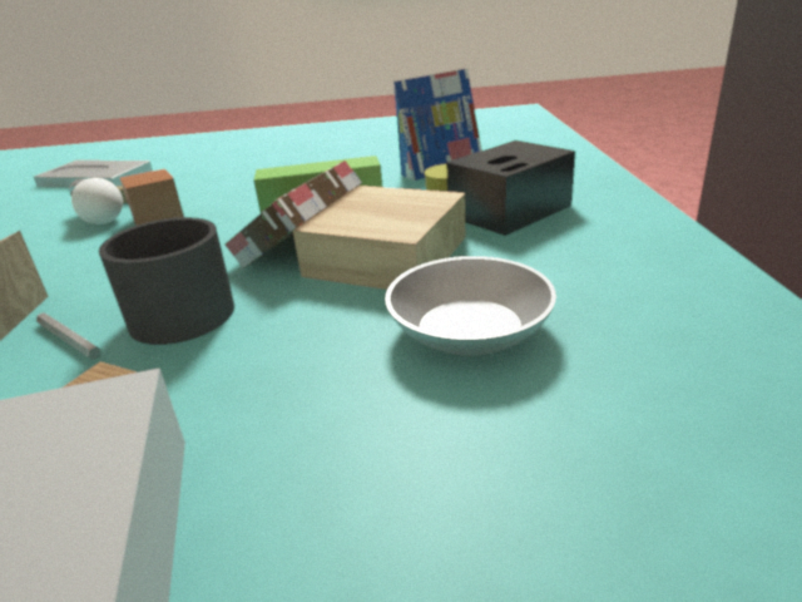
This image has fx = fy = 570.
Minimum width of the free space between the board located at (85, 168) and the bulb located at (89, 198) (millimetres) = 71
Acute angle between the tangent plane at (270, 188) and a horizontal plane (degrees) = 90
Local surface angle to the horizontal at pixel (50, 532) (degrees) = 0
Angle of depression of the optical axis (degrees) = 29
